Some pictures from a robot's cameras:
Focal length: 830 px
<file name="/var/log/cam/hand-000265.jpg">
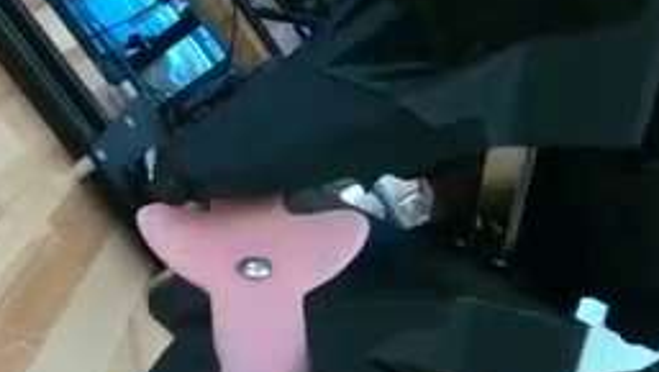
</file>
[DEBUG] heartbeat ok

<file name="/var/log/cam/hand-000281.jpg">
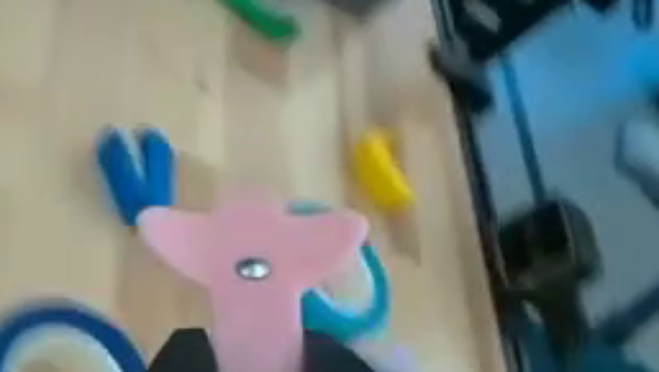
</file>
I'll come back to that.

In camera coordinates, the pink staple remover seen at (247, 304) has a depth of 0.11 m.
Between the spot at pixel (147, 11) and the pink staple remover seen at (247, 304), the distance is 0.33 m.
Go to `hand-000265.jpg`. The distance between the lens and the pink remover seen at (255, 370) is 0.09 m.
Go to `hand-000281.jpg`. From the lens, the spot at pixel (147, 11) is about 0.41 m away.
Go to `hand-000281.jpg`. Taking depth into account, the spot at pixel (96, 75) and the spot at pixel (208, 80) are 0.07 m apart.
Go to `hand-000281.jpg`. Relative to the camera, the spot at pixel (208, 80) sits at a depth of 0.41 m.
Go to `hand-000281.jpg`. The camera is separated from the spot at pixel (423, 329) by 0.42 m.
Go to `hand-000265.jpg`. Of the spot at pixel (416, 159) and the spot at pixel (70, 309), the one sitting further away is the spot at pixel (70, 309).
